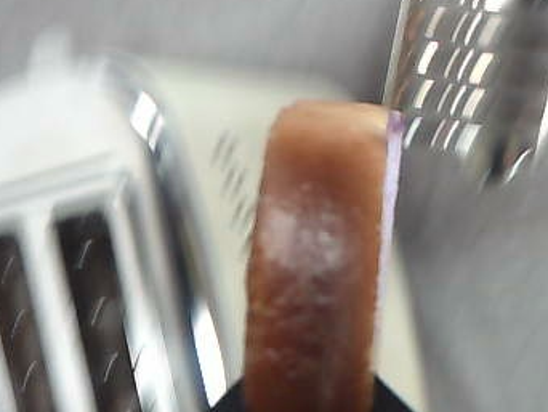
What distance is pixel (265, 58) from the camera at? No need to be exact. 0.45 meters
Checking: how far is pixel (369, 44) from pixel (265, 58)? No need to be exact. 0.07 meters
Tell me the distance between the camera and pixel (7, 96). No need to be exact. 0.31 meters
